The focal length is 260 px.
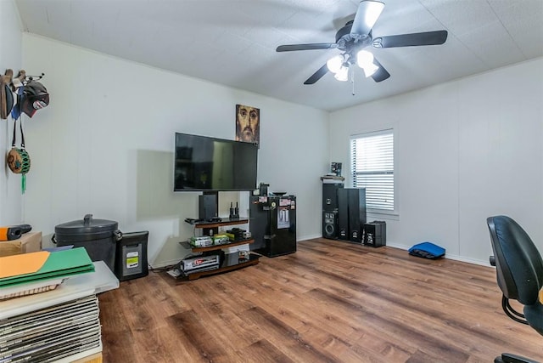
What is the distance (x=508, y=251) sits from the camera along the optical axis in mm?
1310

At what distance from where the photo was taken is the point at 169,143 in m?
3.51

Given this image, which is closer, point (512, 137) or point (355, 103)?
point (512, 137)

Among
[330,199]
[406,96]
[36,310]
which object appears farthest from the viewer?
[330,199]

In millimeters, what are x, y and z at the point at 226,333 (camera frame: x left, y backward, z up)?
(336, -1934, -1123)

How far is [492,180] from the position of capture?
3469 millimetres

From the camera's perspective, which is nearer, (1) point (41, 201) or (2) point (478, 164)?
(1) point (41, 201)

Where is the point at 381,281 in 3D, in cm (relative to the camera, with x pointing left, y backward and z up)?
(-123, -294, -112)

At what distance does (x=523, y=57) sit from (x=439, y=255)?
270 cm

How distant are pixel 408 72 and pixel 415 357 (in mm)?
3341

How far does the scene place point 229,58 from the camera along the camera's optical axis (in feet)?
10.4

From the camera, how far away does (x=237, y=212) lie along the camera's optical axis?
3.75m

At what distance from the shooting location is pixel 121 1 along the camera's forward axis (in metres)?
2.19

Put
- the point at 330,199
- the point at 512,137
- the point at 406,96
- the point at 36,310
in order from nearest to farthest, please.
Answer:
1. the point at 36,310
2. the point at 512,137
3. the point at 406,96
4. the point at 330,199

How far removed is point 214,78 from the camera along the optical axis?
3762 millimetres

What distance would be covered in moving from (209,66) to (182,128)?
0.90 metres

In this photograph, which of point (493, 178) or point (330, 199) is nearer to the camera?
point (493, 178)

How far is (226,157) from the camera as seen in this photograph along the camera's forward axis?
348 centimetres

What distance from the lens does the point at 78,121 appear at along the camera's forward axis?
2902 millimetres

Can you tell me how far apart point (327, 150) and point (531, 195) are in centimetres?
320

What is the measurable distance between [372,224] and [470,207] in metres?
1.39

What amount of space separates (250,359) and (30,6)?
3.33 meters

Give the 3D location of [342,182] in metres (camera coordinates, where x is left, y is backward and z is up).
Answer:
(-1.42, -5.23, -0.02)
